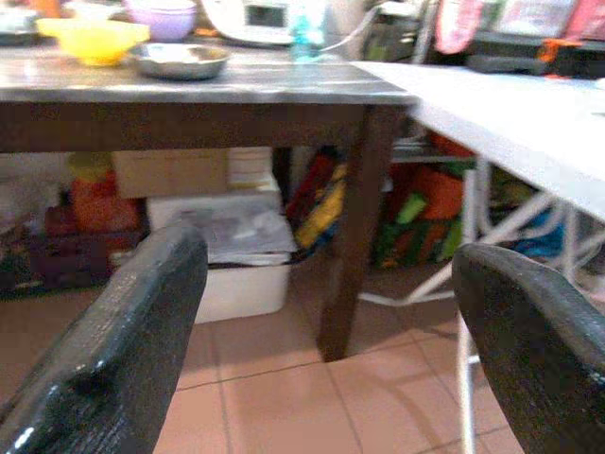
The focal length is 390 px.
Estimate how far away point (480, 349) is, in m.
0.090
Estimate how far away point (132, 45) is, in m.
0.613
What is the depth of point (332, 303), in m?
0.930
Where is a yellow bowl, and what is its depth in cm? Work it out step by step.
Location: (99, 43)
Edges: (91, 65), (93, 20)
Size in the image = sqrt((93 - 91)^2 + (65 - 20)^2) = 45 px
Real size ≈ 6.5 cm
Depth = focal length * real size / size in the image = 390 * 6.5 / 45 = 56.3 cm
